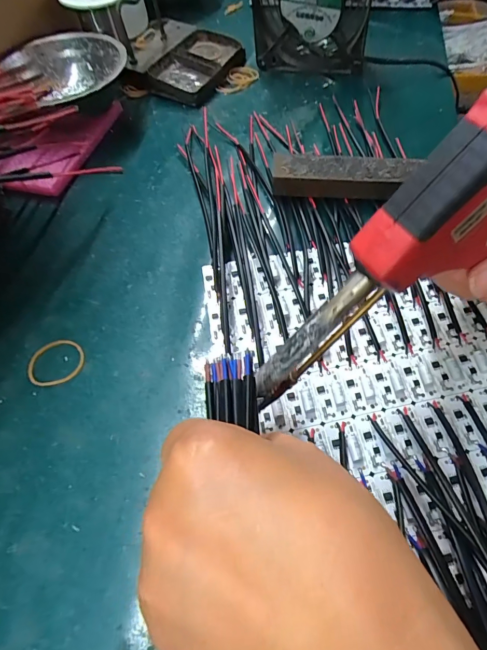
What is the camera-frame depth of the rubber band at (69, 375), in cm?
24.5
